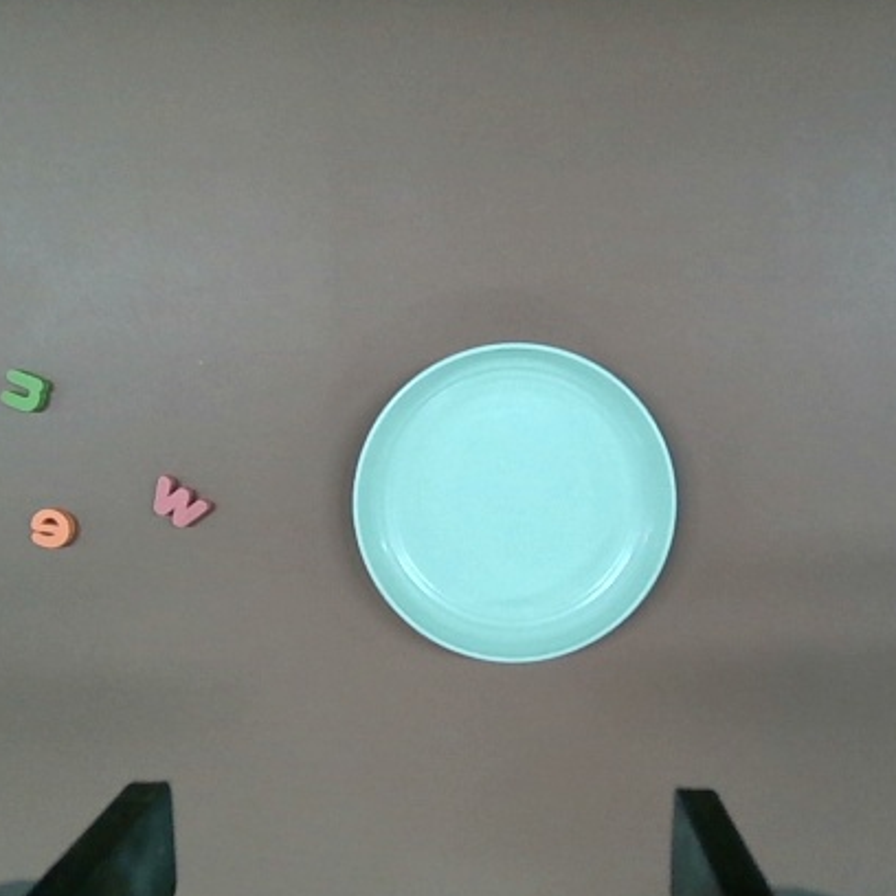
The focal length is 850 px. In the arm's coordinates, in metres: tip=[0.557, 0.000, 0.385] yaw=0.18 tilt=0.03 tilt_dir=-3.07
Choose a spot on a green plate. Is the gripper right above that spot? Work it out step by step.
Green plate: at (512, 501)
Spot straight below the gripper: (480, 522)
Gap right in the image ≈ 0.021 m
Gap up in the image ≈ 0.014 m
Image right, in the arm's axes = (cos(yaw), sin(yaw)) = (cos(0.18), sin(0.18)) = (0.984, 0.179)
Image up, in the arm's axes = (-sin(yaw), cos(yaw)) = (-0.179, 0.984)
Move = gap right × image right + gap up × image up = 0.021 × (0.984, 0.179) + 0.014 × (-0.179, 0.984) = (0.018, 0.018) m
Goal = tip + move = (0.557, 0.000) + (0.018, 0.018) = (0.575, 0.018) m
Distance to move = √(0.018² + 0.018²) = 0.025 m
Lined up (within 0.02 m)? 0.025 ≥ 0.02, so no
